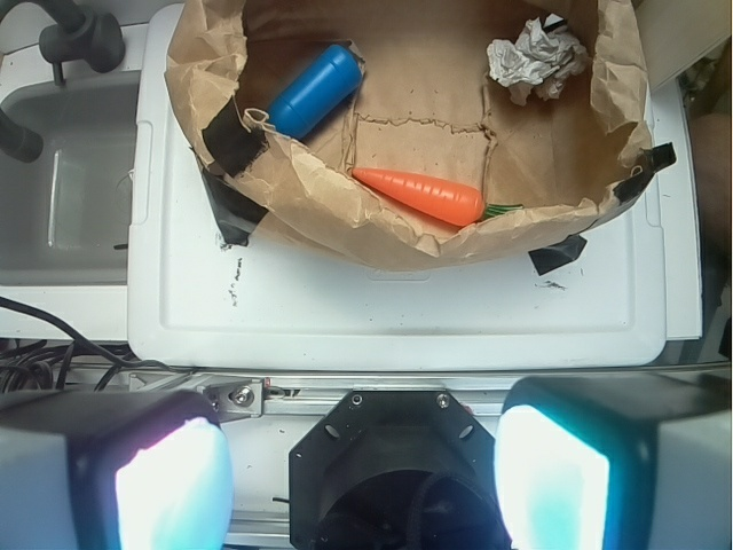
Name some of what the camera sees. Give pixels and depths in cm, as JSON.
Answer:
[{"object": "white paper", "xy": [535, 59], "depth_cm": 24.3}, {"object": "black angular housing", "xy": [395, 474], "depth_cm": 19.8}]

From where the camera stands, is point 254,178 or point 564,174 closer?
point 254,178

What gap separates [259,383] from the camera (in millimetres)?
272

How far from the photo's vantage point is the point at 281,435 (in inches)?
11.64

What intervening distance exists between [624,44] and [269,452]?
1.174ft

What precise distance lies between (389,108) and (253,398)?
0.242 metres

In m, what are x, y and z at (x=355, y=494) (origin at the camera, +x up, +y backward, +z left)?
(-0.115, -0.199, -0.004)

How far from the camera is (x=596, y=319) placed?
0.277 m

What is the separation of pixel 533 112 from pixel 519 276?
12.9 centimetres

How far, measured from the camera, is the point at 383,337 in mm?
280

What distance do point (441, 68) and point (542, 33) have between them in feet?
0.265

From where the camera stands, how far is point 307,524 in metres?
0.256

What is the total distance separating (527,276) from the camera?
0.922ft

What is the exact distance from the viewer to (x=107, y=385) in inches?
11.32

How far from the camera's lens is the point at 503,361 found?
0.276 metres

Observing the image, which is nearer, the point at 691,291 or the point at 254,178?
the point at 254,178

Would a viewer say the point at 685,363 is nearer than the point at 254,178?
No

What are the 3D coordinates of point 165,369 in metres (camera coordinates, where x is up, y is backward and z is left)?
(-0.068, -0.284, 0.140)
